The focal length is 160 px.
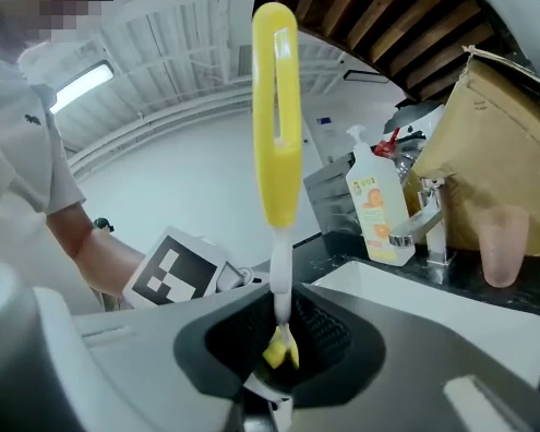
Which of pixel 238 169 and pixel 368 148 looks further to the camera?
pixel 238 169

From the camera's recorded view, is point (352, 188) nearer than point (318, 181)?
Yes

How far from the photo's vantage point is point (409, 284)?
0.240 m

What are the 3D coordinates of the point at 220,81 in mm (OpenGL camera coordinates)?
(-697, 1782, -1775)

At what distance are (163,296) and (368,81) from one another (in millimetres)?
3835

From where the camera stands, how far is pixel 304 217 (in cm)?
237.2

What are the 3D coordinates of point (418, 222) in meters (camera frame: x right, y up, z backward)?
(0.225, -0.013, -0.195)

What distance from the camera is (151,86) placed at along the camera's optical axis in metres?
1.439

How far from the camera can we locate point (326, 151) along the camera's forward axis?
250.5cm

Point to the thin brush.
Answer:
[274,118]

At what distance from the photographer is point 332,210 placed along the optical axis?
0.872 m

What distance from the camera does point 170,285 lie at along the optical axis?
11.7 centimetres

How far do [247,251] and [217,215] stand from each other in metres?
0.643

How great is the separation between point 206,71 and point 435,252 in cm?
260.9

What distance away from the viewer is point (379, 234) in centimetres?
30.2

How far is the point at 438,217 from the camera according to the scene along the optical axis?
0.189 m

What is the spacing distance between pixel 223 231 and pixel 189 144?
1355mm

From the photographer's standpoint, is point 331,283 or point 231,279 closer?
point 231,279
